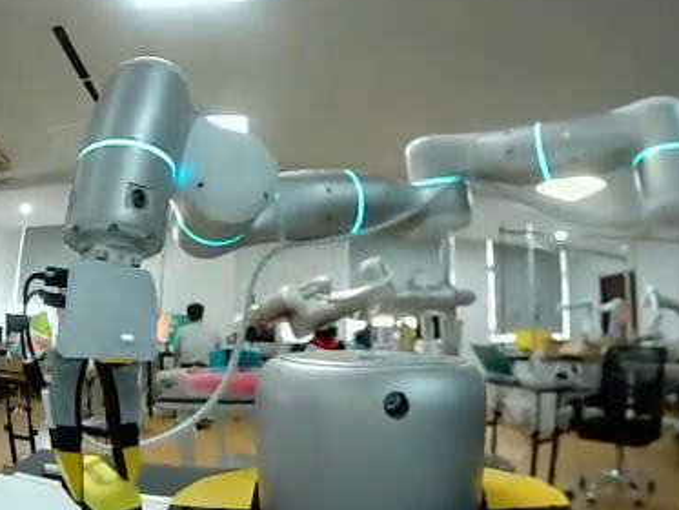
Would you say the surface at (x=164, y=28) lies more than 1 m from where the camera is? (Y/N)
Y.
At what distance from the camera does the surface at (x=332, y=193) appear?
0.50 m.
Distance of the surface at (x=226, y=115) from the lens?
2.86 m.
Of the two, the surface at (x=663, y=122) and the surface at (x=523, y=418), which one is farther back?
The surface at (x=523, y=418).
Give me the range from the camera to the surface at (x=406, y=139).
3.25 m.
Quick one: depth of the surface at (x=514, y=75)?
2.21 m.
